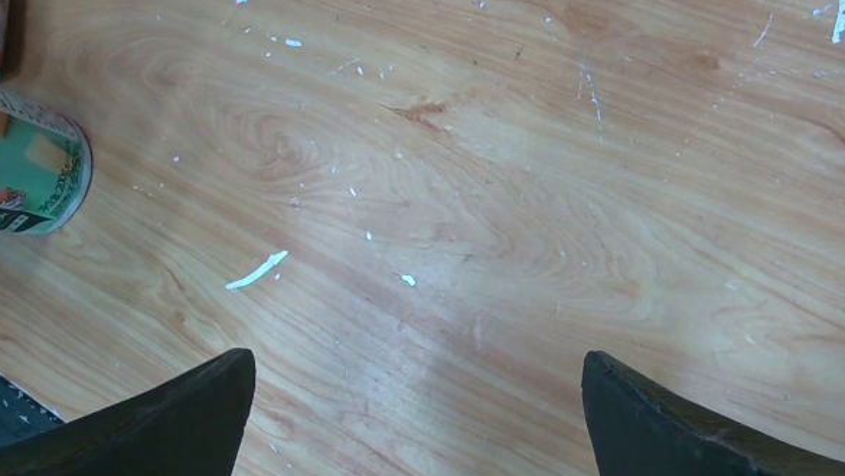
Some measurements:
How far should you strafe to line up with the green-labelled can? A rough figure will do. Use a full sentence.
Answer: For the fingers to line up with the green-labelled can, the hand should shift 18 centimeters left.
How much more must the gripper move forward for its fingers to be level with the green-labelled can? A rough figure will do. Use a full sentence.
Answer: To be level with the green-labelled can, the gripper must still advance 13 centimeters.
